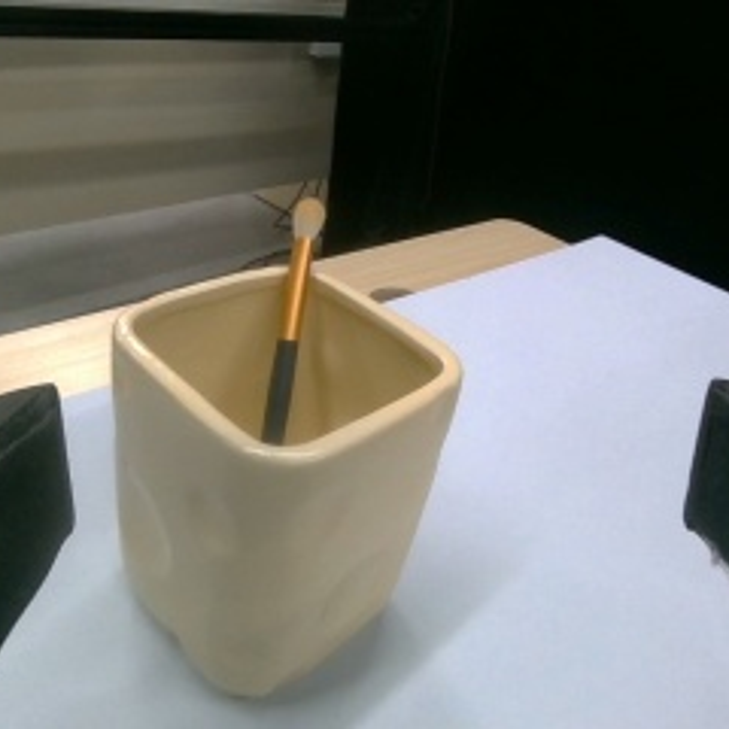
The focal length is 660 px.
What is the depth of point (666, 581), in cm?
27.9
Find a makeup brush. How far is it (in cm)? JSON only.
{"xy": [311, 214], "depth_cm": 22.4}
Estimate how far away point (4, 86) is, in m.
1.228
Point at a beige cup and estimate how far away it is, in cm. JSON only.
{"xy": [265, 527], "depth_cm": 16.0}
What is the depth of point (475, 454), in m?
0.332
